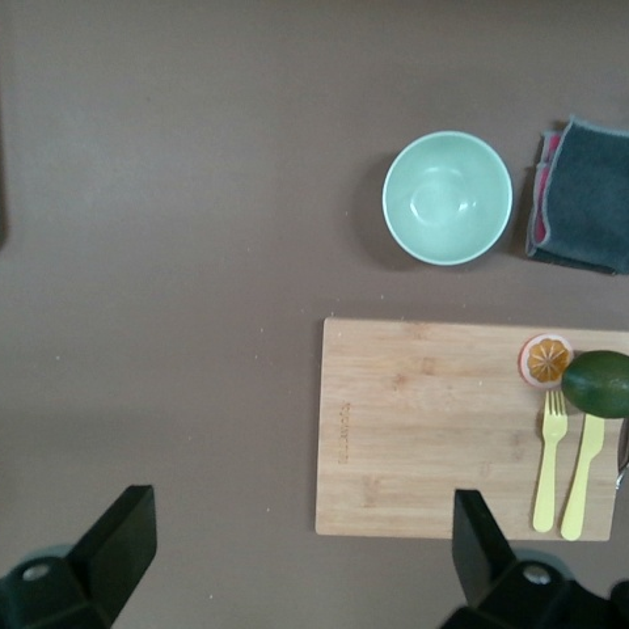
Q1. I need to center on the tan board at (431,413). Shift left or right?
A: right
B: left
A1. A

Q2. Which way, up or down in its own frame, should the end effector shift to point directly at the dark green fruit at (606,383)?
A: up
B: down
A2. B

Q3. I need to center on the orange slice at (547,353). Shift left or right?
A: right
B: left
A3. A

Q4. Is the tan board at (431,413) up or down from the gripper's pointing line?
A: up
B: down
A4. B

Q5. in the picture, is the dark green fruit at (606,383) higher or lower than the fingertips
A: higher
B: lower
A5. A

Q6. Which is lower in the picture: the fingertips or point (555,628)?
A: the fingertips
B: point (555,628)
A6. B

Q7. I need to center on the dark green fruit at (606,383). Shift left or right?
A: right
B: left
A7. A

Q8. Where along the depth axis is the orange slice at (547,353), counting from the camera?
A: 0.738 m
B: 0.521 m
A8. B

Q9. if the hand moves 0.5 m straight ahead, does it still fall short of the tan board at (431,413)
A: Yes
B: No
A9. B

